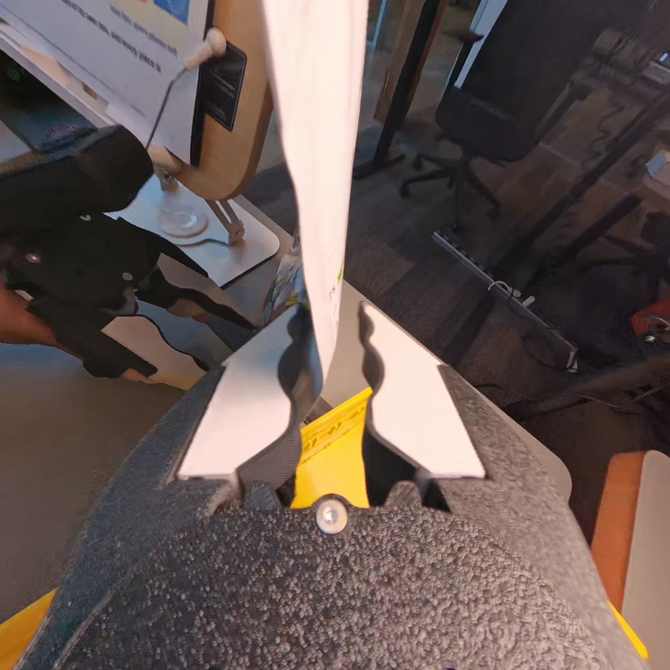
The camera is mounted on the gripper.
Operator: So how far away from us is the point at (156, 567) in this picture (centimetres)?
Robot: Around 4.5 centimetres
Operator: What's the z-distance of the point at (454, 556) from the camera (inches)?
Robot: Around 1.8 inches
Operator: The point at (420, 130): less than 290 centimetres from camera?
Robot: Yes
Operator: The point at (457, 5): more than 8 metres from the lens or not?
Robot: No
